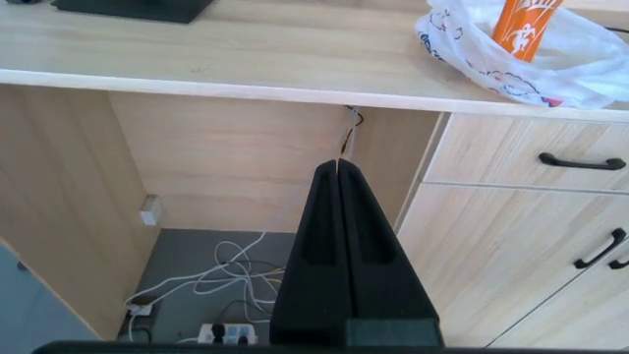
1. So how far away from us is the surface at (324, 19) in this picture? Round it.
About 0.58 metres from the camera.
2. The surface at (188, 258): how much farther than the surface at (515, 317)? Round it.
Close to 0.34 metres.
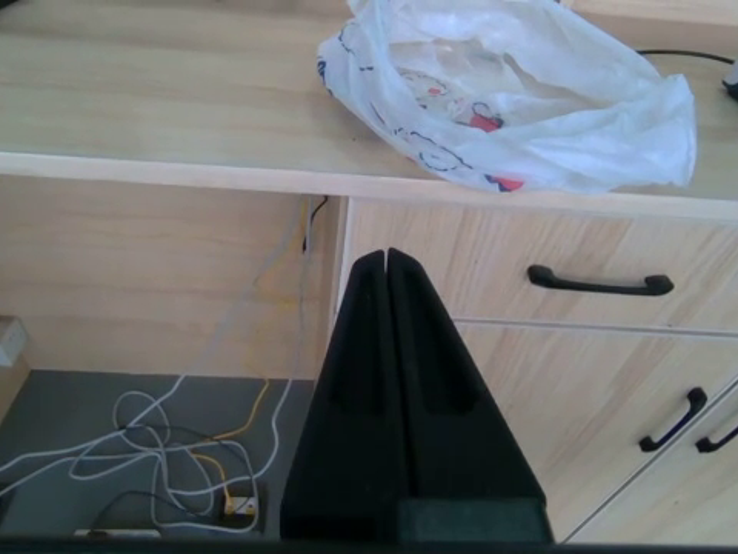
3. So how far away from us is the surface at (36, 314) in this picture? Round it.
About 1.08 metres from the camera.
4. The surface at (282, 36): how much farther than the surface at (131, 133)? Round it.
Close to 0.18 metres.
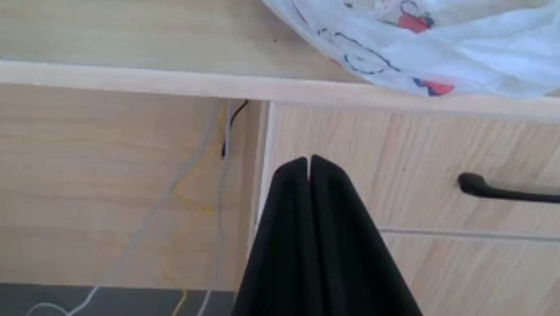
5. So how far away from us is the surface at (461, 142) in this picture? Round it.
About 0.40 metres from the camera.
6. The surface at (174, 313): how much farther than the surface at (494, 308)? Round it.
Close to 0.65 metres.
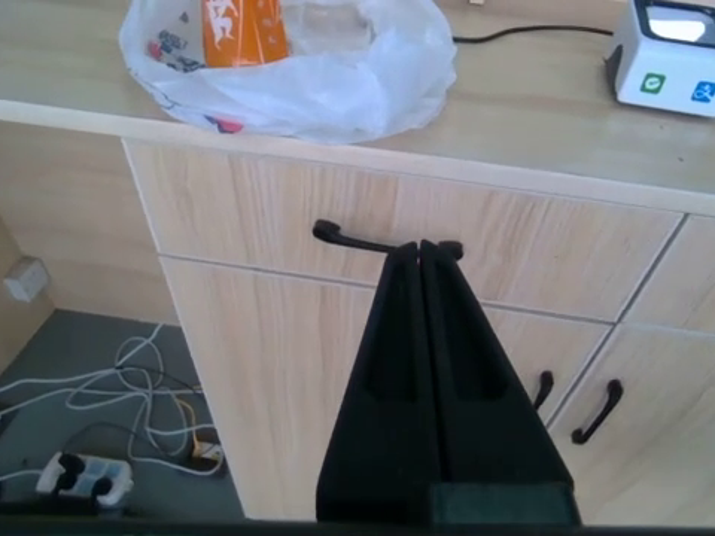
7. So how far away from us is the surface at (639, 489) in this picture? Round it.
About 0.63 metres from the camera.
